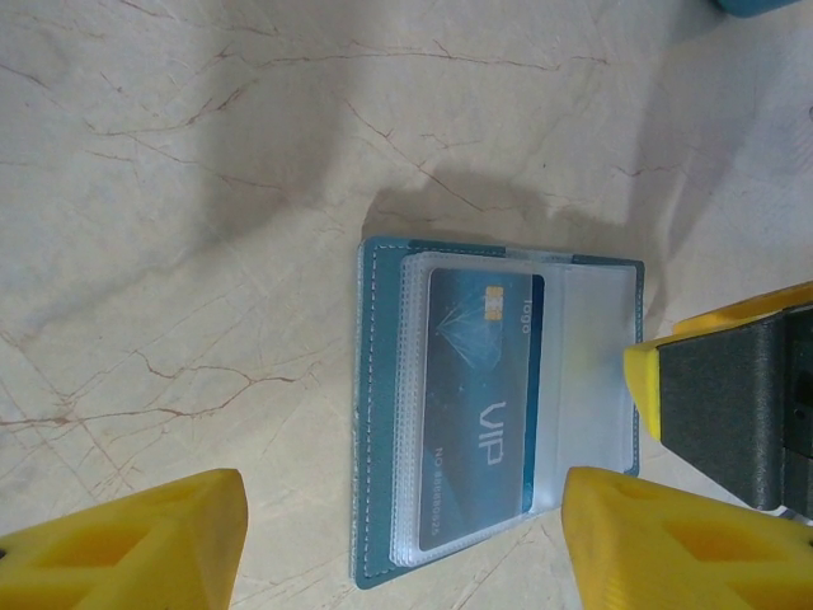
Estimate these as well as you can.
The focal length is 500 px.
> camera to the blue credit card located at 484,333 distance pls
Approx. 16 centimeters.
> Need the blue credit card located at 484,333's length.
Approx. 9 centimeters.
